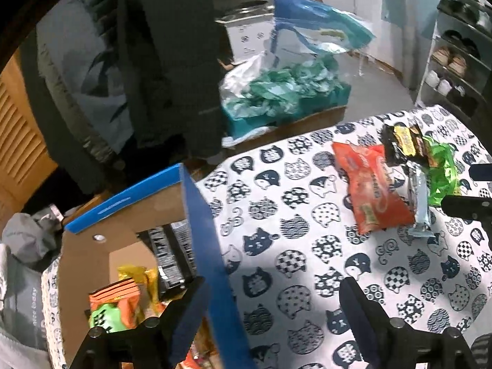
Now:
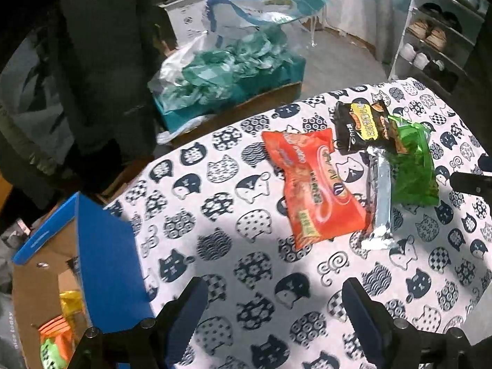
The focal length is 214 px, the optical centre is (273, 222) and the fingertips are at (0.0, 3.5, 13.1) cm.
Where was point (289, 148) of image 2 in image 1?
[355, 155]
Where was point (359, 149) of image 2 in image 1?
[401, 162]
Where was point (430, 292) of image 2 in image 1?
[460, 274]
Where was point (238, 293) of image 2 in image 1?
[315, 267]
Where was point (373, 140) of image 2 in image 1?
[412, 156]
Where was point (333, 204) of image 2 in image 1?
[388, 200]
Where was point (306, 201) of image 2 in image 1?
[369, 197]
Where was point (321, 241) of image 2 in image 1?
[377, 229]
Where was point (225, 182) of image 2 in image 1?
[300, 179]
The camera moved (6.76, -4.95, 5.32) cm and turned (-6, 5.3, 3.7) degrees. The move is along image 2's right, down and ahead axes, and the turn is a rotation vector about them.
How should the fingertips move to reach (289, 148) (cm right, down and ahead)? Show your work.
In image 1: (355, 155)
Lens distortion: too large to triangulate
Estimated depth ≈ 22.5 cm
Right of the camera ≈ 1.7 cm
Down from the camera ≈ -8.2 cm
Offset = (right, down, depth) - fingertips = (1.7, -8.2, 22.5) - (0.0, 3.5, 13.1) = (1.7, -11.7, 9.4) cm
Between the fingers? no
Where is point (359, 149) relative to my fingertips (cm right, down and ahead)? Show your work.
In image 1: (401, 162)
Lens distortion: too large to triangulate
Estimated depth ≈ 27.6 cm
Right of the camera ≈ 12.4 cm
Down from the camera ≈ -10.5 cm
Offset = (right, down, depth) - fingertips = (12.4, -10.5, 27.6) - (0.0, 3.5, 13.1) = (12.4, -14.0, 14.5) cm
Between the fingers? no
